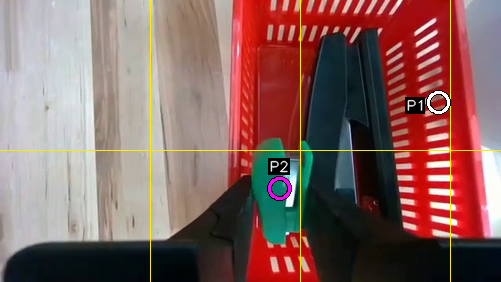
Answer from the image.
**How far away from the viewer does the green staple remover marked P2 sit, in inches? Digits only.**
3.4

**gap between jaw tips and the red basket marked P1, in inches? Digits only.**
3.6

